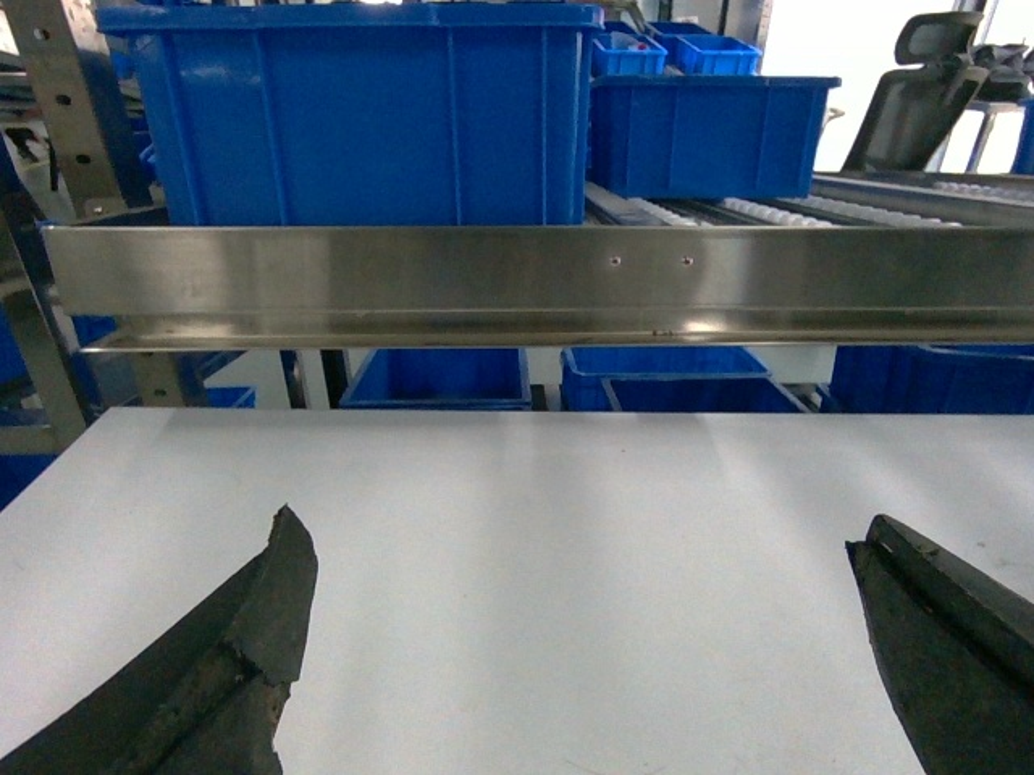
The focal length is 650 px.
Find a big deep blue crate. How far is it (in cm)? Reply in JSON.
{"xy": [437, 113], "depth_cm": 47.8}
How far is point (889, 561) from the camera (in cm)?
9.0
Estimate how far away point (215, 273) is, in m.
0.516
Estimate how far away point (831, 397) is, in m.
1.187
